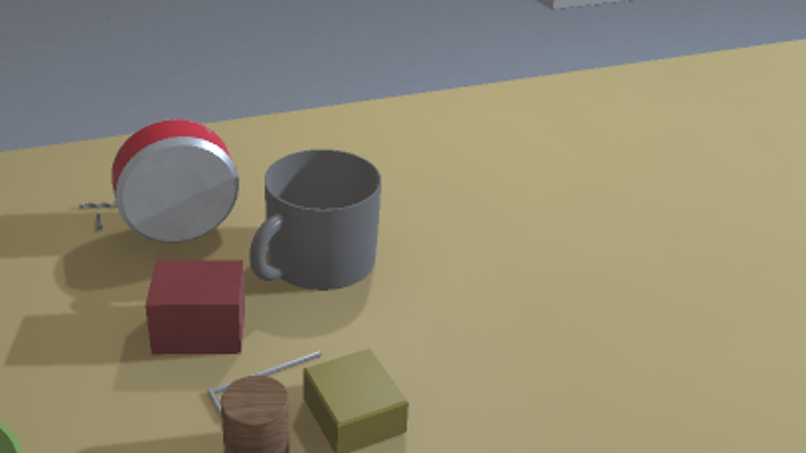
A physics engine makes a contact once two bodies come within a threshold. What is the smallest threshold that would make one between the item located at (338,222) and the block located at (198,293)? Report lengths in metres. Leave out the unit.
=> 0.005
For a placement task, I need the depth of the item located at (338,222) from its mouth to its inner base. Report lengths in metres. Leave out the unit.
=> 0.059
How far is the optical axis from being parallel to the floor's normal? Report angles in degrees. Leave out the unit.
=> 56
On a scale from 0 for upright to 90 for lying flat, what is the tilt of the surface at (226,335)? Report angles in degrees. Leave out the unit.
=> 0
